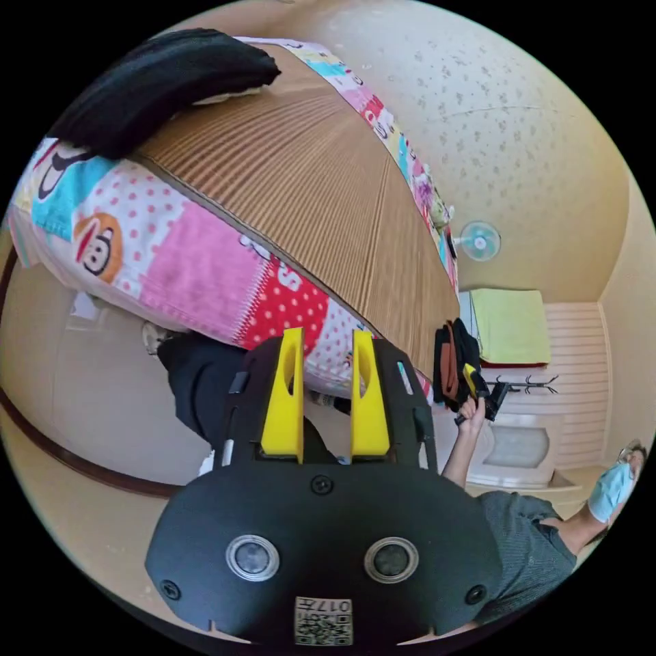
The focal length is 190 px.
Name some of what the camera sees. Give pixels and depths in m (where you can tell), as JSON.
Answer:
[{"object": "green cloth", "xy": [509, 324]}, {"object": "cartoon-print sheet", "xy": [178, 253], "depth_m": 0.133}, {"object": "coat rack", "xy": [529, 384]}, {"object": "wall fan", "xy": [480, 240], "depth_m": 1.102}, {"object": "black folded garment", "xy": [164, 75]}, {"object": "person", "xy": [540, 533]}]

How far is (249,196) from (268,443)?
0.257 meters

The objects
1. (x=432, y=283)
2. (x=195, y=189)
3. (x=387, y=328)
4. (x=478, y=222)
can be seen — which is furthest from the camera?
(x=478, y=222)

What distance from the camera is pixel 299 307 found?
0.243 m

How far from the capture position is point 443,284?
3.045 ft

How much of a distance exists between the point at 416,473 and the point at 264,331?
0.201 meters

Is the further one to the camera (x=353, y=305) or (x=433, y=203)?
(x=433, y=203)

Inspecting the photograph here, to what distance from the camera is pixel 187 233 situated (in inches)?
5.39

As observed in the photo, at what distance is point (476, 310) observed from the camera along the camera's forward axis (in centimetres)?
170.6

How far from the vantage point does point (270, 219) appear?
8.35 inches

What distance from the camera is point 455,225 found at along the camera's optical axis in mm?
1294

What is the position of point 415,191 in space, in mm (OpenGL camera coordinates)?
(422, 721, -757)

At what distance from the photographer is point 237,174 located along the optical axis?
0.173 metres

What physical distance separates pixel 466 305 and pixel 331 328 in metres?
2.125

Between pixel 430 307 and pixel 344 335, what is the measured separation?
22.69 inches

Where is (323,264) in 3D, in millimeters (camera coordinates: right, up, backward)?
(-11, 105, -277)

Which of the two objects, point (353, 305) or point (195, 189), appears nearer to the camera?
point (195, 189)

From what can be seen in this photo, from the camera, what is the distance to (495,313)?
1.582 meters
